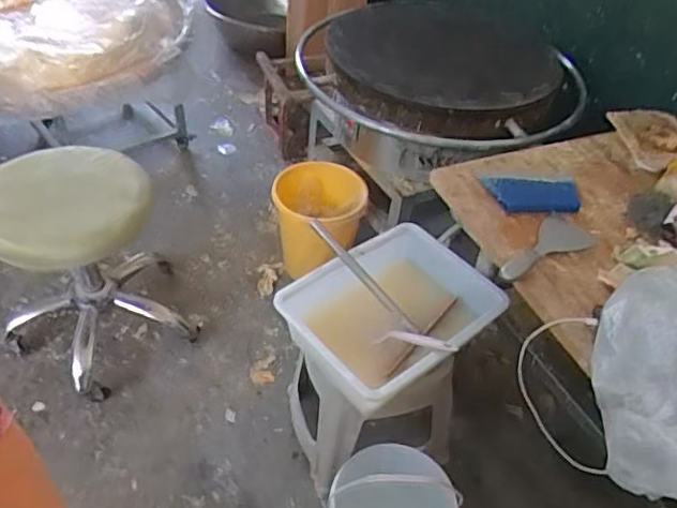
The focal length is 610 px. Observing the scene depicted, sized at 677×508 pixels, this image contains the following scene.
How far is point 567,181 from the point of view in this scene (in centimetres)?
105.3

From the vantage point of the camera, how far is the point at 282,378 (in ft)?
4.709

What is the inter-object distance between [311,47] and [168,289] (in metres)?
0.830

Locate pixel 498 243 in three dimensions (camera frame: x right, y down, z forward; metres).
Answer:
(0.268, -0.017, 1.013)

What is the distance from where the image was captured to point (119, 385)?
56.59 inches

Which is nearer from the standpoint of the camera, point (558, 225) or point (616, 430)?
point (616, 430)

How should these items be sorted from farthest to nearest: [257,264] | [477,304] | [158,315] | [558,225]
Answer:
[257,264], [158,315], [477,304], [558,225]

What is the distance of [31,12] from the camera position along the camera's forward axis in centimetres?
186.5

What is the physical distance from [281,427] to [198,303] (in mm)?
447

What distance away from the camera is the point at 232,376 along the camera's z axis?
141.6 centimetres

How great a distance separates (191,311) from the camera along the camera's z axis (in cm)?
161.5

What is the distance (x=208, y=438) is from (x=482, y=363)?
0.683 m

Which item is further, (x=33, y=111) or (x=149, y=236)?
(x=149, y=236)

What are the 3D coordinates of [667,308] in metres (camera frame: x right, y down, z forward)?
(0.395, 0.065, 0.726)

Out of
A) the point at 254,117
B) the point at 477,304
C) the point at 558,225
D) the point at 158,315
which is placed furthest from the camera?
the point at 254,117

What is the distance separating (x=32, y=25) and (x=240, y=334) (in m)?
1.105

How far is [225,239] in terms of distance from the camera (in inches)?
69.81

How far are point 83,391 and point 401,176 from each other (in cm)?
86.6

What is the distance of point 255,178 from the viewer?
1975 mm

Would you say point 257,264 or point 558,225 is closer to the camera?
point 558,225

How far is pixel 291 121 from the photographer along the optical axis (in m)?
1.962

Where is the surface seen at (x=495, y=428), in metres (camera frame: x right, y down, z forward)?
(0.339, 0.376, 1.308)

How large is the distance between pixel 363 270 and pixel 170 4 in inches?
52.15
